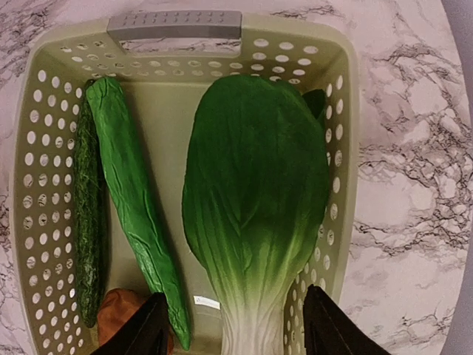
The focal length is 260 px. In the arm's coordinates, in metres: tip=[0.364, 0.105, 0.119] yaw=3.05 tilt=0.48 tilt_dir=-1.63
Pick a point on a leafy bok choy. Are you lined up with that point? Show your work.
Leafy bok choy: at (255, 196)
Where the gripper would land: (233, 267)
Gap right in the image ≈ 0.011 m
Gap up in the image ≈ 0.042 m
Image right, in the arm's axes = (cos(yaw), sin(yaw)) = (cos(3.05), sin(3.05)) = (-0.996, 0.091)
Image up, in the arm's axes = (-sin(yaw), cos(yaw)) = (-0.091, -0.996)
Move = gap right · image right + gap up · image up = 0.011 · (-0.996, 0.091) + 0.042 · (-0.091, -0.996) = (-0.015, -0.041) m
New position = tip + move = (0.364, 0.105) + (-0.015, -0.041) = (0.349, 0.064) m
Length of the move = √((-0.015)² + (-0.041)²) = 0.044 m
Lined up (within 0.02 m)? 0.044 ≥ 0.02, so no
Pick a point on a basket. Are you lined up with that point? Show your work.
Basket: at (311, 55)
Where the gripper would land: (233, 267)
Gap right in the image ≈ 0.049 m
Gap up in the image ≈ 0.124 m
Image right, in the arm's axes = (cos(yaw), sin(yaw)) = (cos(3.05), sin(3.05)) = (-0.996, 0.091)
Image up, in the arm's axes = (-sin(yaw), cos(yaw)) = (-0.091, -0.996)
Move = gap right · image right + gap up · image up = 0.049 · (-0.996, 0.091) + 0.124 · (-0.091, -0.996) = (-0.060, -0.119) m
New position = tip + move = (0.364, 0.105) + (-0.060, -0.119) = (0.304, -0.014) m
Length of the move = √((-0.060)² + (-0.119)²) = 0.133 m
Lined up (within 0.02 m)? 0.133 ≥ 0.02, so no
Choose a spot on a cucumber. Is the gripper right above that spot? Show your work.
Cucumber: at (91, 238)
Where the gripper would land: (233, 267)
Gap right in the image ≈ -0.114 m
Gap up in the image ≈ 0.006 m
Image right, in the arm's axes = (cos(yaw), sin(yaw)) = (cos(3.05), sin(3.05)) = (-0.996, 0.091)
Image up, in the arm's axes = (-sin(yaw), cos(yaw)) = (-0.091, -0.996)
Move = gap right · image right + gap up · image up = -0.114 · (-0.996, 0.091) + 0.006 · (-0.091, -0.996) = (0.113, -0.016) m
New position = tip + move = (0.364, 0.105) + (0.113, -0.016) = (0.477, 0.089) m
Length of the move = √(0.113² + (-0.016)²) = 0.114 m
Lined up (within 0.02 m)? 0.114 ≥ 0.02, so no
